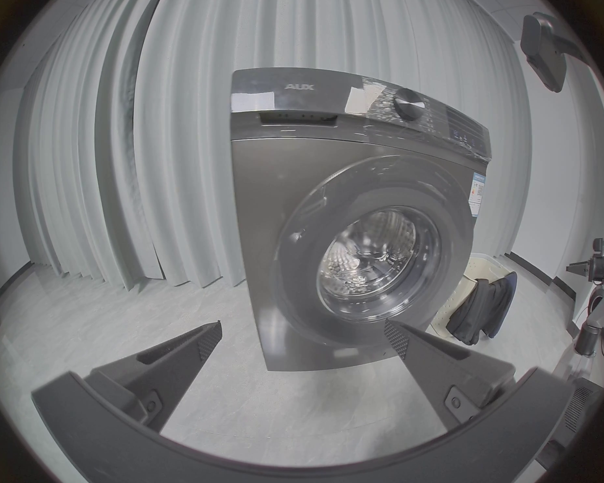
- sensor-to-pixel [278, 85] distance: 19.7 cm
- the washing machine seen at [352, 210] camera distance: 28.3 cm
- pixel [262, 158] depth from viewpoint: 24.9 cm
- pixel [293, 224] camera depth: 27.0 cm
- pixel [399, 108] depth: 20.9 cm
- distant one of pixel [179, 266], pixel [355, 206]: pixel [179, 266]
